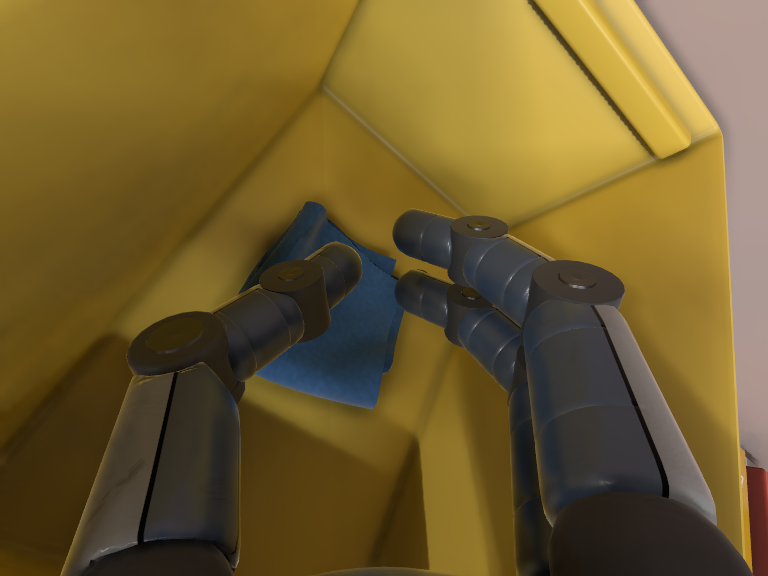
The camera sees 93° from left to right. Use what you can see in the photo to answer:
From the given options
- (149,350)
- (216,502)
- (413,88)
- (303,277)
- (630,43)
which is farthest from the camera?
(413,88)

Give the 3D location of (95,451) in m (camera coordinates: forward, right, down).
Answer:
(0.119, -0.095, 0.054)

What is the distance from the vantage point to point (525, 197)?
20.8 centimetres

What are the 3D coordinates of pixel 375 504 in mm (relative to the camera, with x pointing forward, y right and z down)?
(163, -4, 97)

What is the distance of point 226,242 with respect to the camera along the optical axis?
0.511 feet

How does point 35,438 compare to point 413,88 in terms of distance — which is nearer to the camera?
point 35,438

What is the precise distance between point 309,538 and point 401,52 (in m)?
0.216

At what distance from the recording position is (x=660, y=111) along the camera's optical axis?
0.468 feet

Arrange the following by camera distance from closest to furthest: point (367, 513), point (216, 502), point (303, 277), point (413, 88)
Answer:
point (216, 502) < point (303, 277) < point (367, 513) < point (413, 88)

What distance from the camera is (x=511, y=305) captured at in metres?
0.084

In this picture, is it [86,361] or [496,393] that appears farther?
[496,393]

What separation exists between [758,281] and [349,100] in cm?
25.3

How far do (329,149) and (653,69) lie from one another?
14.4 centimetres

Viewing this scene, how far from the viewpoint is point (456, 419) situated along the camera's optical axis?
0.167 m

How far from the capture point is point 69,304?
0.282ft

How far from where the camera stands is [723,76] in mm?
140

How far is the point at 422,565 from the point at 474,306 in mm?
103

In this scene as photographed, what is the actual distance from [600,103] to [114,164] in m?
0.176

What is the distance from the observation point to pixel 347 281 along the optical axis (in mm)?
116

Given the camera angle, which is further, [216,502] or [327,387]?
[327,387]

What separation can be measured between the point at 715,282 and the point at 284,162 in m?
0.177

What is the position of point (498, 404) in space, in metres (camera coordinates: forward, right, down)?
(0.153, 0.048, 0.049)

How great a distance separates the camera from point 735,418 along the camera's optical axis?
91mm
